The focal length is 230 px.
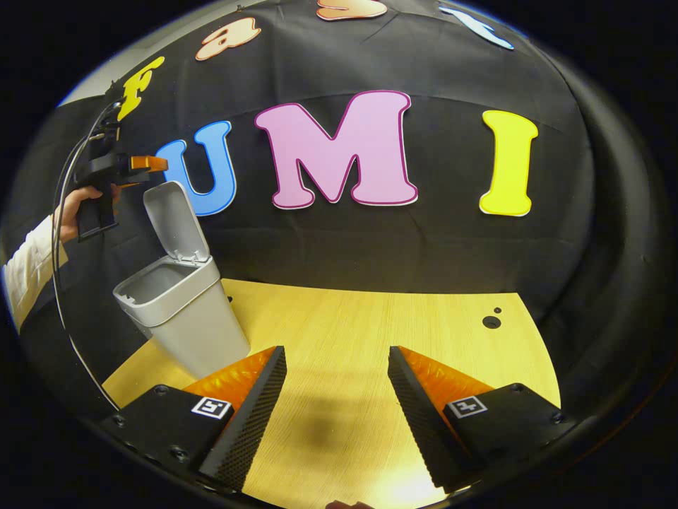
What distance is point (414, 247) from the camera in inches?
22.04

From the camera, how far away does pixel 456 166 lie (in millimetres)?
412

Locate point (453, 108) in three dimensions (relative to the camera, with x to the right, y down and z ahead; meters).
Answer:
(0.253, -0.360, 0.340)

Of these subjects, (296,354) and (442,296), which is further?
(442,296)

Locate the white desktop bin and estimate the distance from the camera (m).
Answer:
[184, 322], 0.334 m

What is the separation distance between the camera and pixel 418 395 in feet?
0.27

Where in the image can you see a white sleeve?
(25, 266)

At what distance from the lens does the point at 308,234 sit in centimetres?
60.9

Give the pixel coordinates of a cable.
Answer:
(56, 273)

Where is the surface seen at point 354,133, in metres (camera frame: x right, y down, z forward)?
(0.036, -0.298, 0.425)

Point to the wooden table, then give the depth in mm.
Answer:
(368, 318), 596 mm

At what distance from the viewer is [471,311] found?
55.0 centimetres

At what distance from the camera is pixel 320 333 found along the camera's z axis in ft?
1.84

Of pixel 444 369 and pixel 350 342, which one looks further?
pixel 350 342

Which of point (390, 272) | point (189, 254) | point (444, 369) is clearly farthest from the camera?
point (390, 272)

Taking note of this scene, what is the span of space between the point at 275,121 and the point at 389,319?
2.134ft

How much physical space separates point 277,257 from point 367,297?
316mm

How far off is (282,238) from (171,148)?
52.5 cm

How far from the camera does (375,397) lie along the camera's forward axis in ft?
1.20

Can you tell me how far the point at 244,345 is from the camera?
0.50 metres

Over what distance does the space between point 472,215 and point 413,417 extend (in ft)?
1.70
